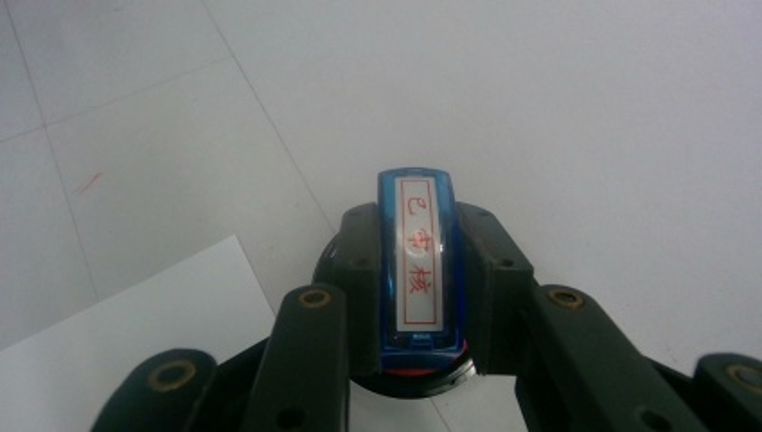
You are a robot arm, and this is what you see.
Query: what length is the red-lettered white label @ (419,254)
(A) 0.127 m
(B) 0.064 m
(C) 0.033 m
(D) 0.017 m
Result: (C) 0.033 m
